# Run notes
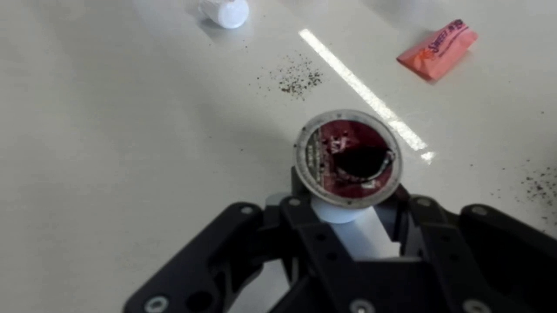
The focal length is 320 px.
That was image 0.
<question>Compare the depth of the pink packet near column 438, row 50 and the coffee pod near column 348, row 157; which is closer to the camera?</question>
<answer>coffee pod</answer>
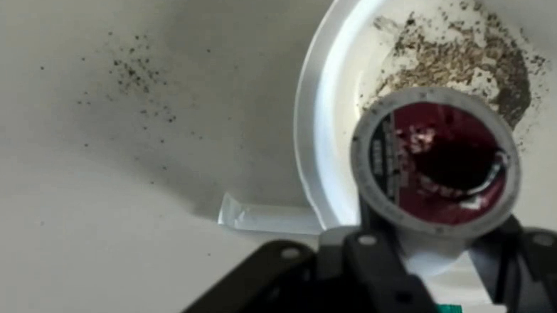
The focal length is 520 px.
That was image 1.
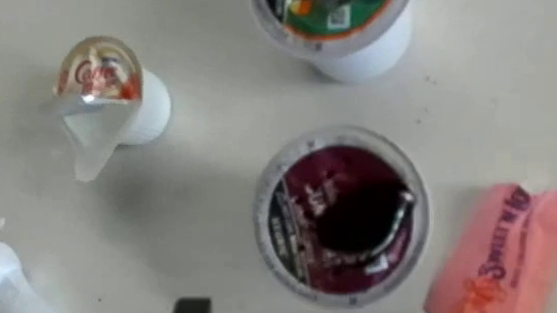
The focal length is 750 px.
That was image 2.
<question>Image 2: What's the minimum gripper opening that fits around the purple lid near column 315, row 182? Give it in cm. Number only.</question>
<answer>4.8</answer>
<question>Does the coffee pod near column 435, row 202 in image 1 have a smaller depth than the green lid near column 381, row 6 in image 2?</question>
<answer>yes</answer>
